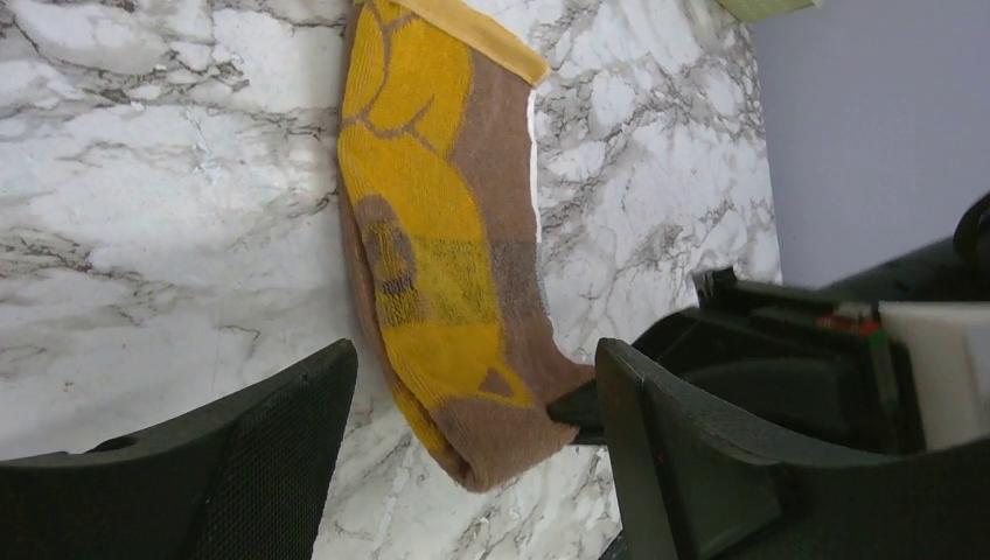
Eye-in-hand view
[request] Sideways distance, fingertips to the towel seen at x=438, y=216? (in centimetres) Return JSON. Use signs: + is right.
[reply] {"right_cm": -2.3}
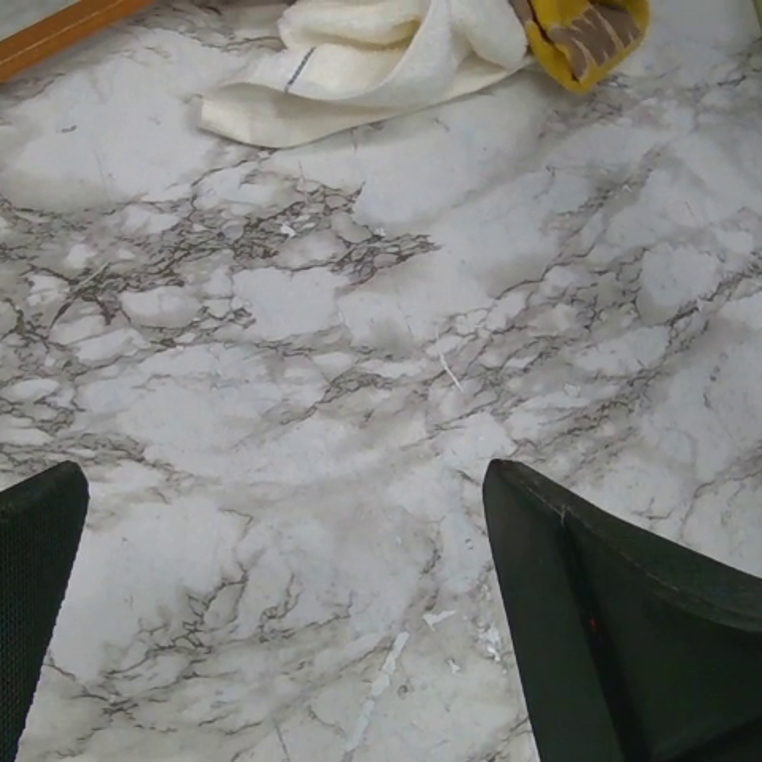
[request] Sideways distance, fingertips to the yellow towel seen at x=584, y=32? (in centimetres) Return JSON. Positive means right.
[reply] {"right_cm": 17.2}
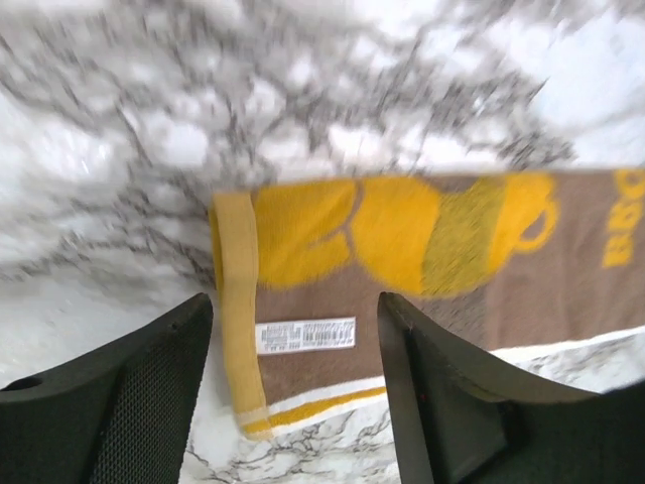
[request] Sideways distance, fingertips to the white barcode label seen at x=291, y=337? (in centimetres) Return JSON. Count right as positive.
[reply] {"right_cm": -0.4}
